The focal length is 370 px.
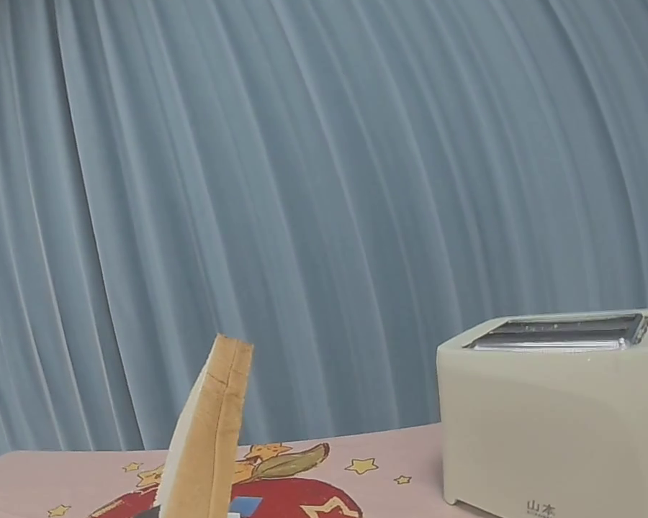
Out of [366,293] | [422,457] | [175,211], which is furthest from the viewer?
[175,211]

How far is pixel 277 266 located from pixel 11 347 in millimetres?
1212

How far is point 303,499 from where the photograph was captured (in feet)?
1.25

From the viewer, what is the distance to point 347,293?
1045 millimetres

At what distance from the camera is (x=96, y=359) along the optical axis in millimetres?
1100

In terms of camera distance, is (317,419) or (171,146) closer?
(317,419)

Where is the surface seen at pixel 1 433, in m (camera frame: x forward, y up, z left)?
(1.169, -0.805, 1.462)

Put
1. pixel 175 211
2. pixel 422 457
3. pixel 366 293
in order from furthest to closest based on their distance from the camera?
pixel 175 211
pixel 366 293
pixel 422 457

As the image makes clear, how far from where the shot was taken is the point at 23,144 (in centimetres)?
115.0

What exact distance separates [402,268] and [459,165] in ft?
1.04

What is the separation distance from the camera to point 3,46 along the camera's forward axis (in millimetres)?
1204

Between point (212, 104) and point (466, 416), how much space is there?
3.568 feet

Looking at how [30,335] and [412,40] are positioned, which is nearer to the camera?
[412,40]

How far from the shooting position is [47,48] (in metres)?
1.16

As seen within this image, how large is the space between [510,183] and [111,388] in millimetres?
1369

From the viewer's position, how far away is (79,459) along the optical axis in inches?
21.62

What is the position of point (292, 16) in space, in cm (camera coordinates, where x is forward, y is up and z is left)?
(108.2, 73.5, 4.6)

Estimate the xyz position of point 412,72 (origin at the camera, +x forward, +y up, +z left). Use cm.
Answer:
(105.2, 51.2, -26.6)

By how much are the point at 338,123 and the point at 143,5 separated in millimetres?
827

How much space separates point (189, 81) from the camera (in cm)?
110.2

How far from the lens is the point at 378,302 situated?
1.04m

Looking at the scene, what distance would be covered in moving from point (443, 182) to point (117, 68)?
1.09 m
